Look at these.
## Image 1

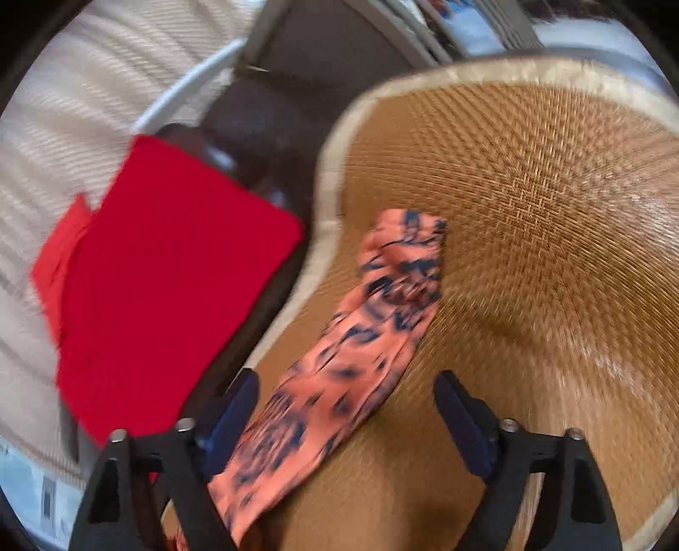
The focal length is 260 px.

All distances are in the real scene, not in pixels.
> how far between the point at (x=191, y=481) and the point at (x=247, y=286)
About 34.7 centimeters.
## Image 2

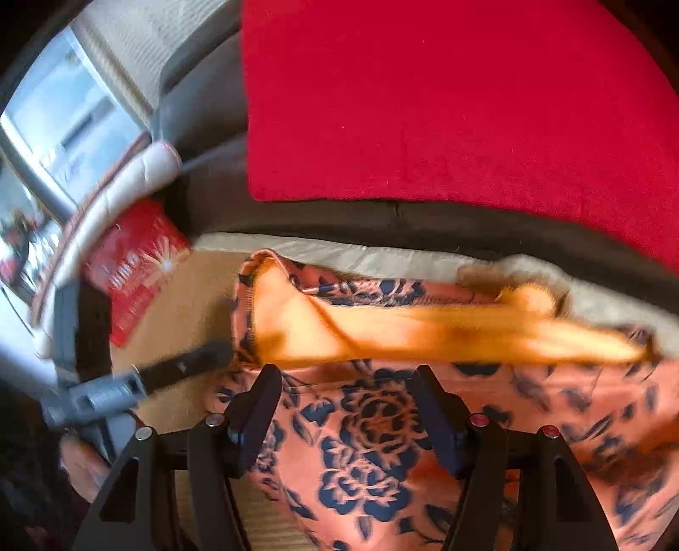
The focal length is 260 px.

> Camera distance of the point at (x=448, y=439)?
About 7.0 centimeters.
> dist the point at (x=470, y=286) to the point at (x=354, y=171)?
About 19.0 centimeters.
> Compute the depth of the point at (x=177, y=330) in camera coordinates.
About 32.7 centimeters.
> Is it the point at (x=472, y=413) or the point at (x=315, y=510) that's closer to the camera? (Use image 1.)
The point at (x=472, y=413).
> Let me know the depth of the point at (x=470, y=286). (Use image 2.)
About 22.4 centimeters.
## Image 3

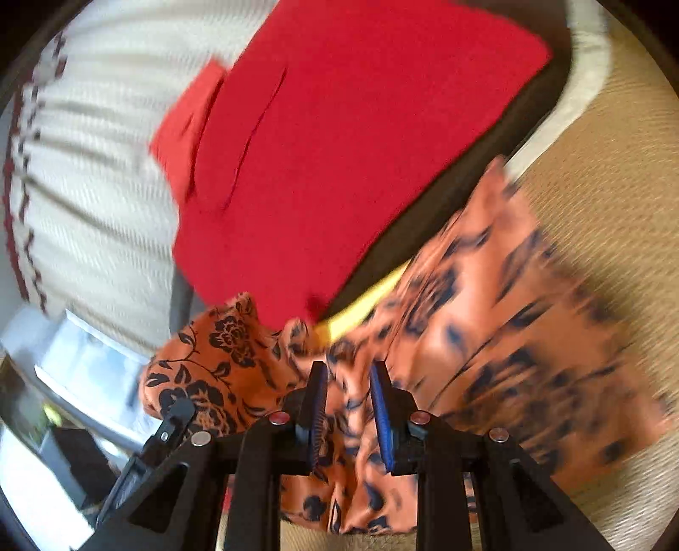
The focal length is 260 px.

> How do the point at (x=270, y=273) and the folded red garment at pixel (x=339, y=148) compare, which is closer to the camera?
The folded red garment at pixel (x=339, y=148).
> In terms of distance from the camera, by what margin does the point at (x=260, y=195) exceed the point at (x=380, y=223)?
About 8.9 centimeters.
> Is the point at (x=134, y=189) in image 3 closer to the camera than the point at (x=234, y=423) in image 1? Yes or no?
No.
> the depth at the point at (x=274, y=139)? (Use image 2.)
About 31.6 centimeters.
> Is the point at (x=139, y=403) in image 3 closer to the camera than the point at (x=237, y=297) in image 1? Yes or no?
No.
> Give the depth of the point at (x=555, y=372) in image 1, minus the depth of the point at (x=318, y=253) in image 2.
-22.9 centimeters.
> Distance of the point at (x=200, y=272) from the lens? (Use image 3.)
About 66.6 centimeters.
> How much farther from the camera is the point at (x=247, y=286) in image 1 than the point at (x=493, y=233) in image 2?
12.9 centimeters.
